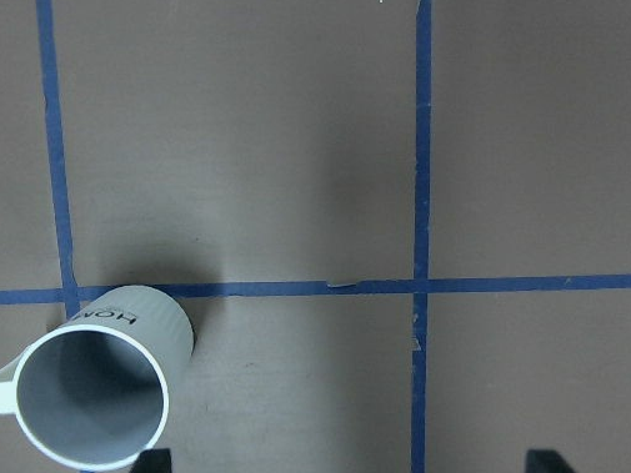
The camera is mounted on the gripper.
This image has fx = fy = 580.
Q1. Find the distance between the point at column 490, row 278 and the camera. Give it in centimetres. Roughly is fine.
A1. approximately 40 centimetres

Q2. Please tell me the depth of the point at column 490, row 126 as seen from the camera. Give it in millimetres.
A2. approximately 388 millimetres

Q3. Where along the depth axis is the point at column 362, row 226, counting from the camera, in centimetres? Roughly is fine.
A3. approximately 39 centimetres

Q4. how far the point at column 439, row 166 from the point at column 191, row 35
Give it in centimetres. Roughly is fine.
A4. approximately 18 centimetres

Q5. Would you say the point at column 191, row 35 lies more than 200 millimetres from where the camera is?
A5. yep

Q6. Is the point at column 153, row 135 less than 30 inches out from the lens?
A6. yep

